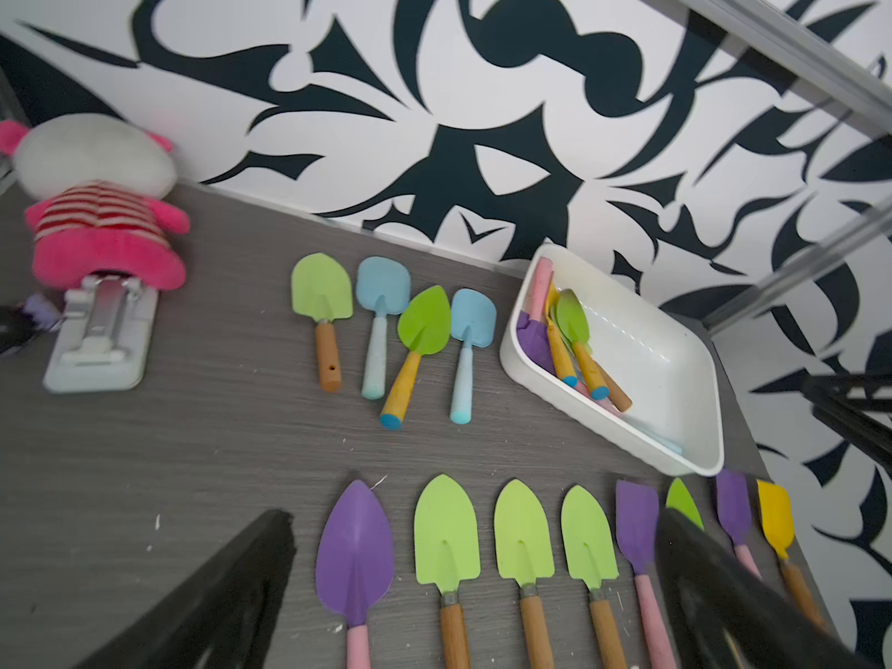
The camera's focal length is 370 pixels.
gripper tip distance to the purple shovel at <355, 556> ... 31.8 cm.
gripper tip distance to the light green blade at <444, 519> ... 34.5 cm.
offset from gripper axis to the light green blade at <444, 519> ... 2.2 cm to the left, 27.3 cm down.
